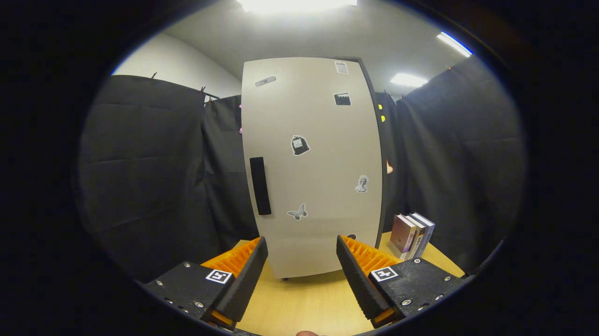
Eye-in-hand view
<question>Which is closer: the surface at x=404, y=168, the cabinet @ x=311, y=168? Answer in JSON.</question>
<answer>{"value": "cabinet @ x=311, y=168"}</answer>
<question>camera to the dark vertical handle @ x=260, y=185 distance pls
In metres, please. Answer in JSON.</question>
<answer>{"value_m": 0.32}</answer>
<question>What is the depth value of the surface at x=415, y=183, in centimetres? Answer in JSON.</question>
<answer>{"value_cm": 102}</answer>
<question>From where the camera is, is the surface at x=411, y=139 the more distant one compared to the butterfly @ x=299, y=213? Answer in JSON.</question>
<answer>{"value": true}</answer>
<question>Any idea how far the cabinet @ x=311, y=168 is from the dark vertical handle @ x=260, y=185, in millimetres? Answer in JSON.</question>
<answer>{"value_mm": 121}</answer>
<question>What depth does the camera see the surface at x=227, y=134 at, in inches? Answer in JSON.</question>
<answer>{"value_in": 39}</answer>
